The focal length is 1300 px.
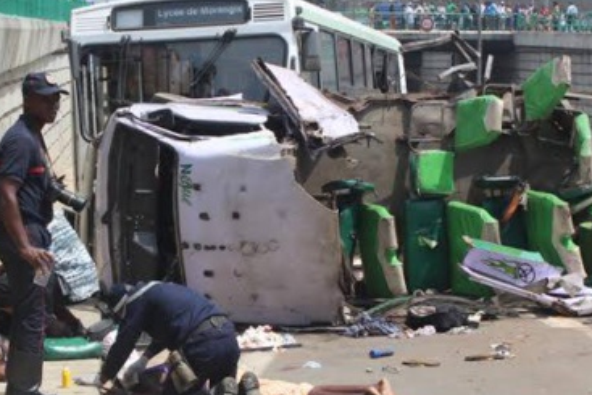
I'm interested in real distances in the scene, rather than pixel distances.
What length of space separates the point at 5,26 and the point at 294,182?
7.49 metres

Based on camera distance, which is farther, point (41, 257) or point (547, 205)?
point (547, 205)

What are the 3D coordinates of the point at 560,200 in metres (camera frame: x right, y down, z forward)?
(2.47, 0.03, 12.26)

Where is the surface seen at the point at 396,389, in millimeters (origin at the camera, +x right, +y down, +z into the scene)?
(719, 1384, 9417)

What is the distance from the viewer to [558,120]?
42.4 ft

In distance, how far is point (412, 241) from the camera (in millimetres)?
12497

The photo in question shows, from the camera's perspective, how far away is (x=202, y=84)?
45.4 feet

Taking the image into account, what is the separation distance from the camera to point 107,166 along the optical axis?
11903 millimetres

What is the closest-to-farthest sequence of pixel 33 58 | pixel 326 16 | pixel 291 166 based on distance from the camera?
pixel 291 166 → pixel 326 16 → pixel 33 58

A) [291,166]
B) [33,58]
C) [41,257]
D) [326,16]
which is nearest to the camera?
[41,257]

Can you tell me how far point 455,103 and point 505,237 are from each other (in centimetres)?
139

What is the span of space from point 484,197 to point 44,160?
6490 mm

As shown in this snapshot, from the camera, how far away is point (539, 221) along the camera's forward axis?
1231cm

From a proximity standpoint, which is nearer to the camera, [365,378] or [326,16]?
[365,378]

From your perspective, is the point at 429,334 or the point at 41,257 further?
the point at 429,334

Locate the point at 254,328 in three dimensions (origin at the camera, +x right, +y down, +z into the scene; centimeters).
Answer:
(-37, 114, 1136)

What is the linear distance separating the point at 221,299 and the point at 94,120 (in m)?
3.60

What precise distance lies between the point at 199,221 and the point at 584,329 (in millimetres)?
3507

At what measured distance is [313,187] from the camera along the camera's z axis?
1243cm

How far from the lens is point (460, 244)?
1223 cm

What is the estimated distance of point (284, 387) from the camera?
29.0ft

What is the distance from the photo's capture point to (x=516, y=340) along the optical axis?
36.4ft

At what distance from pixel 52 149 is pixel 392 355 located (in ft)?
62.5
